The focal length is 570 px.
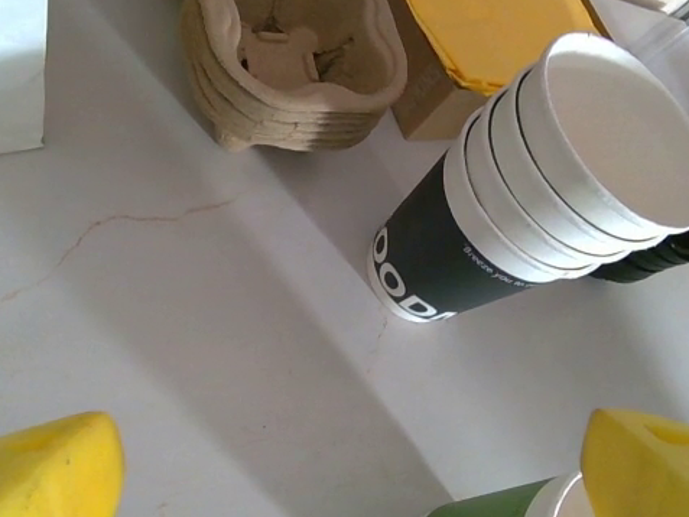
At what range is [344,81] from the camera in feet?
1.01

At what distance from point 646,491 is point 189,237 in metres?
0.24

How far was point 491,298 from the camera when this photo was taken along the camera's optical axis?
0.28 m

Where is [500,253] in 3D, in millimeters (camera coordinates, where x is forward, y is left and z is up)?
(237, -65, 2)

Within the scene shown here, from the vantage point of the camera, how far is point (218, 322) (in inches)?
10.87

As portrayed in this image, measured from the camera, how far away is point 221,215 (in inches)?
11.77

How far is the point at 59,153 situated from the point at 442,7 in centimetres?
25.4

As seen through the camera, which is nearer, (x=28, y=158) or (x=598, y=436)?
(x=598, y=436)

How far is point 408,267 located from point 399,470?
101mm

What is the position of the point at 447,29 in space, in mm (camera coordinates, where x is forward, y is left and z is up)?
(359, -66, 148)

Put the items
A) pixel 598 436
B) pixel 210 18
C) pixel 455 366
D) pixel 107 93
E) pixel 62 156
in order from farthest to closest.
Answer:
pixel 455 366
pixel 107 93
pixel 62 156
pixel 210 18
pixel 598 436

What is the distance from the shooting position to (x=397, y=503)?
0.28 meters

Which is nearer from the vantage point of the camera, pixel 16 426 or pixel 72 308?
pixel 16 426

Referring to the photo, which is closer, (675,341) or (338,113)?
(338,113)

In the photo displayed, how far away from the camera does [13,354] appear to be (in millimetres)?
231

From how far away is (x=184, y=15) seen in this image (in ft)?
0.89

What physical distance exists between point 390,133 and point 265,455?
0.22 metres

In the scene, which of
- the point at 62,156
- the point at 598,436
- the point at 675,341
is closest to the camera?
the point at 598,436

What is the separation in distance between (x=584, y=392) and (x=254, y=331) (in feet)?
0.73

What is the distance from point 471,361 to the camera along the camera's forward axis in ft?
1.10

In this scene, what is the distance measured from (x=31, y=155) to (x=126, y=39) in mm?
93

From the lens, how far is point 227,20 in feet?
0.82

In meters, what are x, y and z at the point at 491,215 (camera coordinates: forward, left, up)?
(0.228, -0.059, 0.017)
